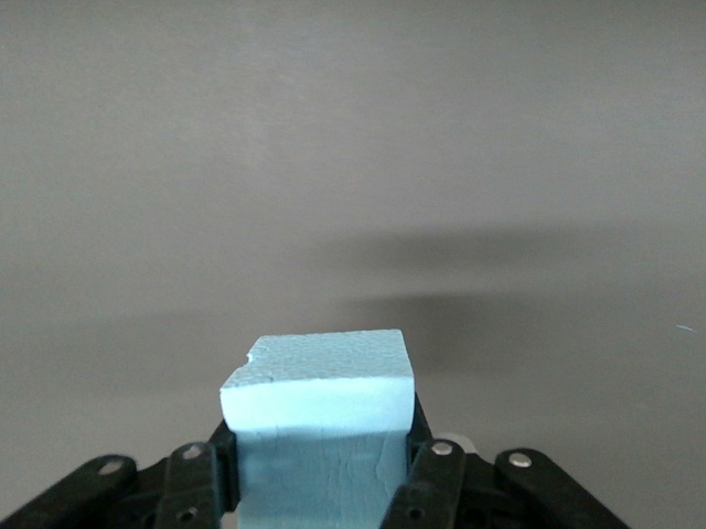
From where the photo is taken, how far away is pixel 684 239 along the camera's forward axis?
338mm

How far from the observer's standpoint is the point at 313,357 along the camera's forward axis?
141 millimetres

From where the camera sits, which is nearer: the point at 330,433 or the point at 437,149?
the point at 330,433

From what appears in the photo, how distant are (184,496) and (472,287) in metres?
0.290

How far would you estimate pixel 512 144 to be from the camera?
1.055 feet

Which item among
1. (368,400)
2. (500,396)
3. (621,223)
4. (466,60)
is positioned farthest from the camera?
(500,396)

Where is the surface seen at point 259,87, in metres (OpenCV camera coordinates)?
(-0.071, -0.134, 0.313)

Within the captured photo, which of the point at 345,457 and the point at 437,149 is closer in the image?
the point at 345,457

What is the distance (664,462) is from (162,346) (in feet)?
1.509

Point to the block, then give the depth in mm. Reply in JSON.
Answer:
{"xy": [321, 409], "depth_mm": 122}

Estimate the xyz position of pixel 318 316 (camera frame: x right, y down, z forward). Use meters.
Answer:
(-0.032, 0.039, 0.355)

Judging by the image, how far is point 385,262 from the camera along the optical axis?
1.128 ft

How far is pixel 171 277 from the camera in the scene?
0.348 metres

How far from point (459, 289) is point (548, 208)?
93 millimetres

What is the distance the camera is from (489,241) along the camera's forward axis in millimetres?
339

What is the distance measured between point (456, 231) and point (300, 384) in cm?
24.3

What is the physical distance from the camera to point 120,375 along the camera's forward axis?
36.9 centimetres

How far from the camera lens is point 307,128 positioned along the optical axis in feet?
1.049
